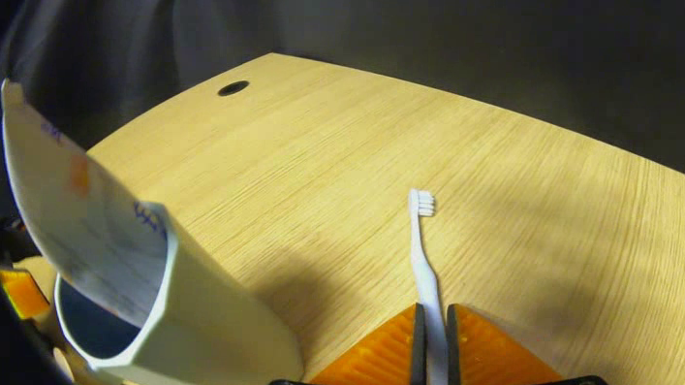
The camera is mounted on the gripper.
> How much more remote from the camera is the spot at (508, 87) than the desk at (583, 221)? [cm]
approximately 10.7cm
> I want to know how far the spot at (543, 211) is from the camera. [cm]
approximately 18.5cm
> Compute the depth of the toothbrush at (427, 287) in camera coordinates. [cm]
approximately 15.9cm
> Camera distance of the spot at (669, 317)? [cm]
approximately 10.0cm
> Of the two, the spot at (301, 260) and the spot at (510, 348), which one is farther back?
the spot at (301, 260)
